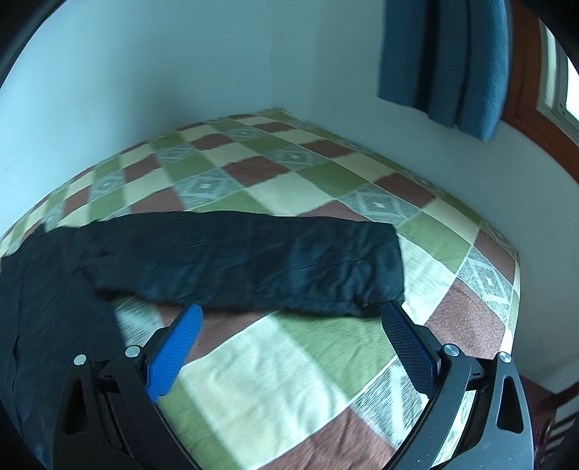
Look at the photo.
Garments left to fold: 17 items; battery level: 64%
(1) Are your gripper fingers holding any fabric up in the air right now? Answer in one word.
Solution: No
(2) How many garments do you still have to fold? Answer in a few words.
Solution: 17 items
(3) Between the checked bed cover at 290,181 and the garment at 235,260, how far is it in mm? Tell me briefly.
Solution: About 212 mm, straight-line.
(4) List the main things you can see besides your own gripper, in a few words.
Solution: Bed, checked cover, dark garment, blue curtain, window
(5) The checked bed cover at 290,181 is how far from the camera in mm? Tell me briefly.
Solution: It's roughly 389 mm from the lens.
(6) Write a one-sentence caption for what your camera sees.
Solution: A dark garment lies with a sleeve stretched out across a checked bed cover.
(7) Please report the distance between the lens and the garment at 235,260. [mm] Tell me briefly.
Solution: 231 mm.
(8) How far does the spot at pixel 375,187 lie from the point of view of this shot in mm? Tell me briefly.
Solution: Depth: 395 mm.
